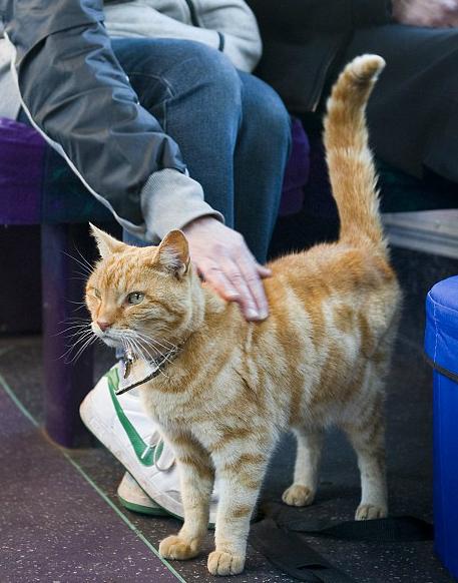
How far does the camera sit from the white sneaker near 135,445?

about 1.98 m

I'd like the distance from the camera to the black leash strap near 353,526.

about 1.88 m

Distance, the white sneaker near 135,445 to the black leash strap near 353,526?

about 0.34 m

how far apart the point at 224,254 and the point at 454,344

about 0.31 m

